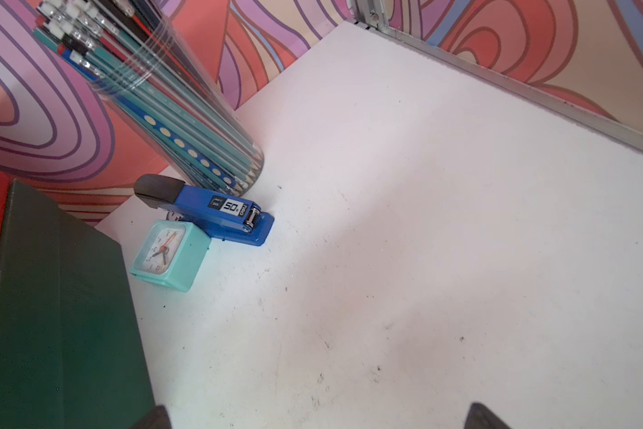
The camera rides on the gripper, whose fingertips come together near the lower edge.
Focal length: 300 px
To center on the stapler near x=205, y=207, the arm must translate left.
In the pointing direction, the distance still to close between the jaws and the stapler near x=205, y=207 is 20.6 cm.
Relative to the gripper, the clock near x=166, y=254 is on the left.
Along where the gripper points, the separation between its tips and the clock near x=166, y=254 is 19.8 cm.
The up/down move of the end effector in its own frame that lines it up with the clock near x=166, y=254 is 4.8 cm down.
